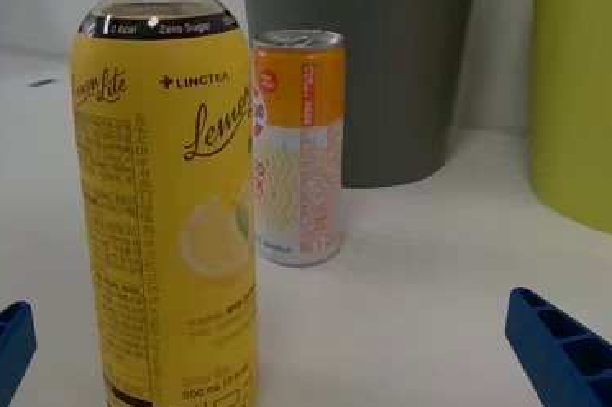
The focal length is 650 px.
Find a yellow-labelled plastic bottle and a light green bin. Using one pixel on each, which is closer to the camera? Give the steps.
Yellow-labelled plastic bottle: at (176, 192), depth ≈ 21.2 cm
Light green bin: at (606, 46), depth ≈ 38.9 cm
Compare the depths: 21.2 < 38.9
Closer: yellow-labelled plastic bottle
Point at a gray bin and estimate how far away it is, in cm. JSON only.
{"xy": [363, 13], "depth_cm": 44.3}
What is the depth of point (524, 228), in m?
0.430
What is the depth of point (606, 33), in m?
0.386
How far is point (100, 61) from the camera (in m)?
0.203
